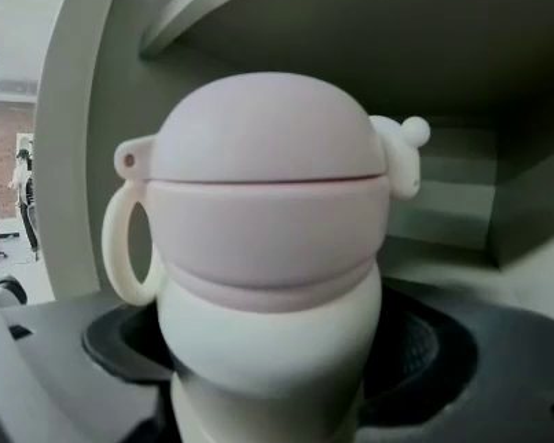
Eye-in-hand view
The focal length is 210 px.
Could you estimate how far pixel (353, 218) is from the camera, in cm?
I'd say 5.7 cm.
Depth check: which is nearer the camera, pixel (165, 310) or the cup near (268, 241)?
I'd say the cup near (268, 241).
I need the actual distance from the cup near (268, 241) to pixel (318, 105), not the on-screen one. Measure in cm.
Somewhere around 3.8 cm.
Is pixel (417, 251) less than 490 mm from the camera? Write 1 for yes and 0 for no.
1
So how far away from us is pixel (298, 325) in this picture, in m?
0.063 m, roughly.
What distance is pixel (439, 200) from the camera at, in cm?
Looks like 30.5 cm.
